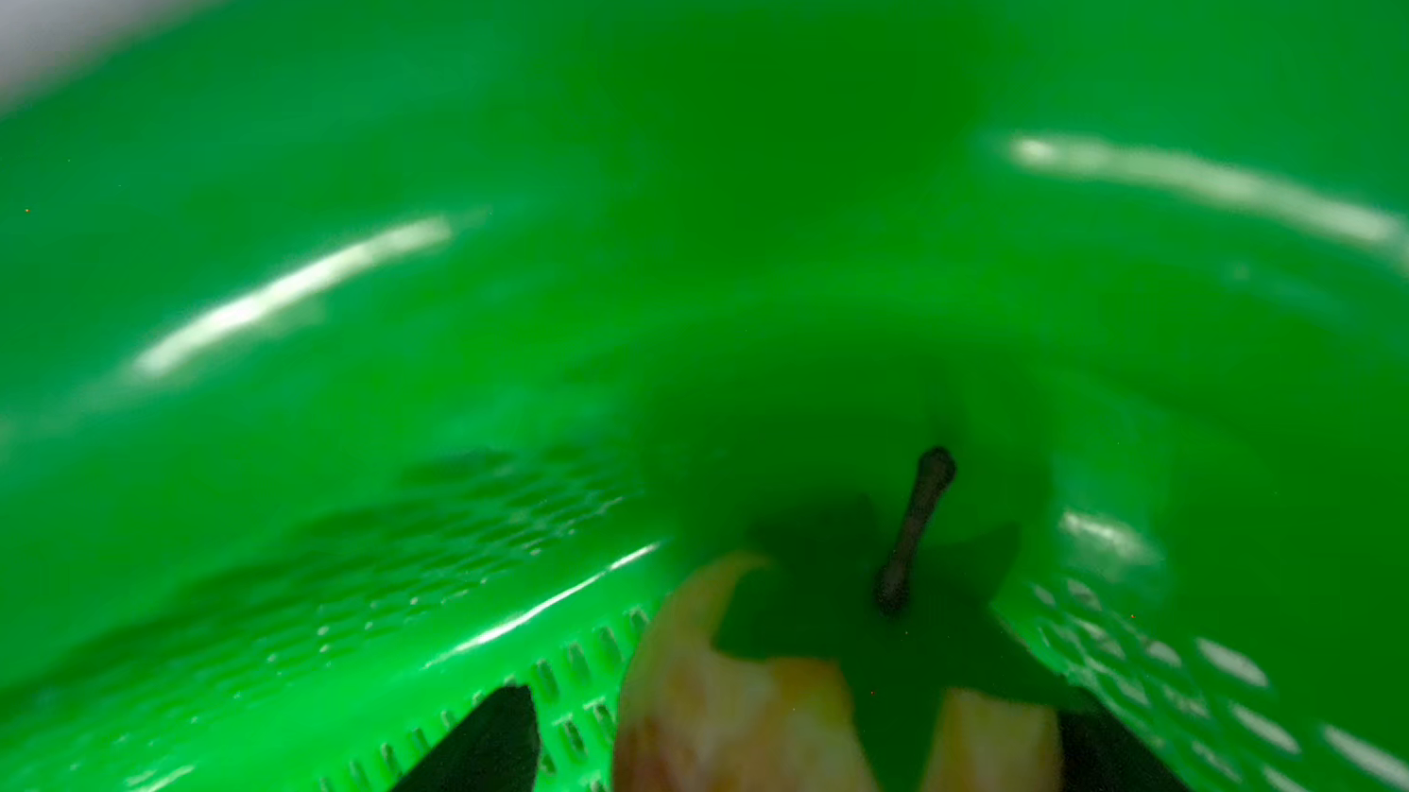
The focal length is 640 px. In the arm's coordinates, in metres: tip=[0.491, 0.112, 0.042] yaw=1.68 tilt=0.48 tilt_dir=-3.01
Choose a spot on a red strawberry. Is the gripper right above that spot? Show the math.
Red strawberry: at (803, 790)
Spot straight below the gripper: (785, 723)
Error right in the image ≈ 0.002 m
Error up in the image ≈ 0.007 m, after correcting for the viewing angle (in raw pixels, the point is below the landing spot)
Image right, in the arm's axes = (cos(yaw), sin(yaw)) = (cos(1.68), sin(1.68)) = (-0.109, 0.994)
Image up, in the arm's axes = (-sin(yaw), cos(yaw)) = (-0.994, -0.109)
Move = error right · image right + error up · image up = 0.002 · (-0.109, 0.994) + 0.007 · (-0.994, -0.109) = (-0.007, 0.001) m
New position = tip + move = (0.491, 0.112) + (-0.007, 0.001) = (0.484, 0.113) m
Distance to move = √((-0.007)² + 0.001²) = 0.007 m
Lined up (within 0.02 m)? 0.007 < 0.02, so yes
